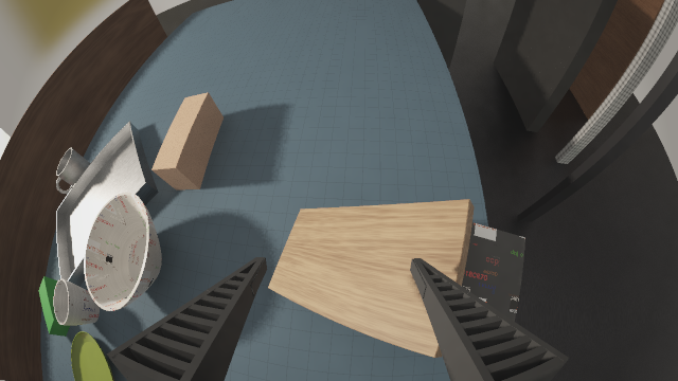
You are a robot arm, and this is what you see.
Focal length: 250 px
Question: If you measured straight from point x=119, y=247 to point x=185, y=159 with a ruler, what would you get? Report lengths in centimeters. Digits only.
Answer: 20.4

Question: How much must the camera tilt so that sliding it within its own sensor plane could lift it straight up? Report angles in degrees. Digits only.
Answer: 63

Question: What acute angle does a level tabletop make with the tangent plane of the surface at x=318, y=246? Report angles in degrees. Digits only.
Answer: 40

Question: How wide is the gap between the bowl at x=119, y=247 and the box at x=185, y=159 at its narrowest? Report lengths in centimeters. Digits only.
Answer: 4.8

